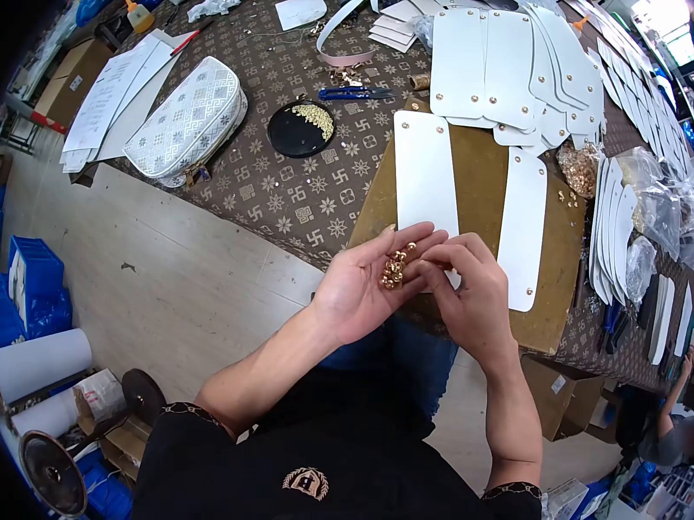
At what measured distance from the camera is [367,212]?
0.35m

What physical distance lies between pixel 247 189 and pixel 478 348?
35.6 cm

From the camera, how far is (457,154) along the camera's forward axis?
35.5 cm

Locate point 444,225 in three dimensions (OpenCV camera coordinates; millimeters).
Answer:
(131, -48, 344)

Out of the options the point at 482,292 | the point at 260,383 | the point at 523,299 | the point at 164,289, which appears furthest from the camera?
the point at 164,289

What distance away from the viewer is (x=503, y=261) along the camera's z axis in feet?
1.12

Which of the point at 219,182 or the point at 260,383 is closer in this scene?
the point at 260,383

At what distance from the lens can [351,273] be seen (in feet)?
0.86

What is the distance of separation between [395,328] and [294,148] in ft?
1.10

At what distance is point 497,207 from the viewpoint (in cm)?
35.0

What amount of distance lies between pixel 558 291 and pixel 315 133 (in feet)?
1.52

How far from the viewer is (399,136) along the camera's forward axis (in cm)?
34.9

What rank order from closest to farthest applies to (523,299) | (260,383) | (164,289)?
(260,383)
(523,299)
(164,289)

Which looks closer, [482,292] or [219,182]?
[482,292]

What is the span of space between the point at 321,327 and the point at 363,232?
0.14m

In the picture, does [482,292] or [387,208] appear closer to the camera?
[482,292]

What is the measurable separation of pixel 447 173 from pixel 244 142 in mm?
308

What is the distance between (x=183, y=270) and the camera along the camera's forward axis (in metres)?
1.07

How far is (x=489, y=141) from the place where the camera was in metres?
0.36

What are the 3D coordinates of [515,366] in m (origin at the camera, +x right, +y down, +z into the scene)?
(0.191, 0.122, 0.242)

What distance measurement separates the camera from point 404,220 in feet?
1.13

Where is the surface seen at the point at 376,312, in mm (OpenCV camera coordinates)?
(32, 57, 284)

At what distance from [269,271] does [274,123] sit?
784mm
